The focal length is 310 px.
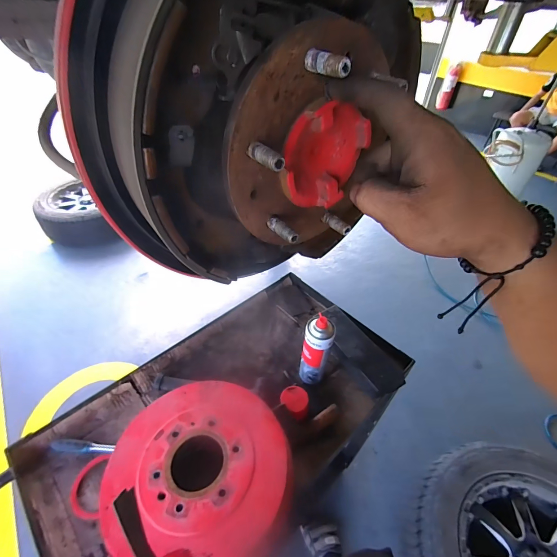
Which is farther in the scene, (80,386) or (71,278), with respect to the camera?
(71,278)

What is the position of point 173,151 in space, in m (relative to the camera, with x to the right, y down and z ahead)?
(-0.073, -0.088, 0.213)

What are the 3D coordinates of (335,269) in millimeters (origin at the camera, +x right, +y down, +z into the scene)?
(449, -69, 2430)

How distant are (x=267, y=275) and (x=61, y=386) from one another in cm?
134.5

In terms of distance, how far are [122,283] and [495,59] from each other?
2361 mm

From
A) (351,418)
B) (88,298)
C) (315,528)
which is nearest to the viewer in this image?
(351,418)

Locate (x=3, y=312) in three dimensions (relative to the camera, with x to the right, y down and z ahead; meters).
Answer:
(-1.758, 0.220, 1.968)

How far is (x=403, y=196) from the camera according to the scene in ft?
0.609

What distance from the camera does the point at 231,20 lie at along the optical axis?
202mm

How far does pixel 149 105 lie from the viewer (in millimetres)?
180

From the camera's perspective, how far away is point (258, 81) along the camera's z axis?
19.6cm

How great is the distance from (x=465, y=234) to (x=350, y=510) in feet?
4.557

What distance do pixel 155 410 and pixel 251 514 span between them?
0.271 meters

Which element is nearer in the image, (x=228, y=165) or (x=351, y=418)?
(x=228, y=165)

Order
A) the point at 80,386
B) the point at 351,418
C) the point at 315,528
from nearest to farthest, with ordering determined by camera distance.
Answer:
the point at 351,418
the point at 315,528
the point at 80,386

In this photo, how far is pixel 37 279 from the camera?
2.177m

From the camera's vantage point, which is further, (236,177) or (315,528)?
(315,528)

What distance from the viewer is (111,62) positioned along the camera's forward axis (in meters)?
0.201

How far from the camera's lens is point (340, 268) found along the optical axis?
2.449m

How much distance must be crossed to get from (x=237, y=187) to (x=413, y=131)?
124 millimetres

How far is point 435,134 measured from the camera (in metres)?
0.184

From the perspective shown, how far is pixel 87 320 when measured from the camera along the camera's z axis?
2035 millimetres

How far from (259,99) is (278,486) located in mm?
568
